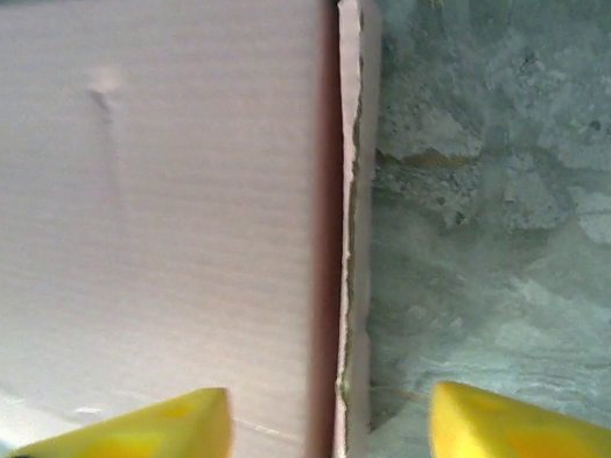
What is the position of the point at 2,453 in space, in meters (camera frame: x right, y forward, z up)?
(-0.160, 0.246, -0.120)

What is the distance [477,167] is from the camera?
0.386 ft

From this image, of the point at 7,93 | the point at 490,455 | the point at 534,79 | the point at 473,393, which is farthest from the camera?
the point at 7,93

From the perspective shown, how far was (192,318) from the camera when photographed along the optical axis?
123mm

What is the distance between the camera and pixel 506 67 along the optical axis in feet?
0.362

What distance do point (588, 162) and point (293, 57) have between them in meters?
0.074

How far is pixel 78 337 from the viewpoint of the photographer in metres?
0.146

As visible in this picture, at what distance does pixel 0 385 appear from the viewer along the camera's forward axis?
0.171 m

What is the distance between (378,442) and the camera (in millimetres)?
147

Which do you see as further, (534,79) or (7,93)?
(7,93)

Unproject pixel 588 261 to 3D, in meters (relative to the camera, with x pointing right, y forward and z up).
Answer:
(0.071, 0.110, -0.008)

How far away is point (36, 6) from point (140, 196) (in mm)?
59

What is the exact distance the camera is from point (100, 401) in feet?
0.481

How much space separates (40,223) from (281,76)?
95 mm

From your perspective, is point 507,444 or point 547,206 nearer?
point 507,444

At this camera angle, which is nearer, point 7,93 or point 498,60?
point 498,60

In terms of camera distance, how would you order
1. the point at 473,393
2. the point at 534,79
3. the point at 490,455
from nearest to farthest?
1. the point at 490,455
2. the point at 473,393
3. the point at 534,79

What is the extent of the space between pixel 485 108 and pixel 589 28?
0.028 meters

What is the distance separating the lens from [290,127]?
9.9 cm

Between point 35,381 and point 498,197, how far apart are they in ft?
0.534

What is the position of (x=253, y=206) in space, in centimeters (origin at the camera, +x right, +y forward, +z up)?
(-1.2, 10.7, 0.5)

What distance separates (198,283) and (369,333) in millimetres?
55

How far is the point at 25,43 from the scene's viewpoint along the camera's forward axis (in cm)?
13.1
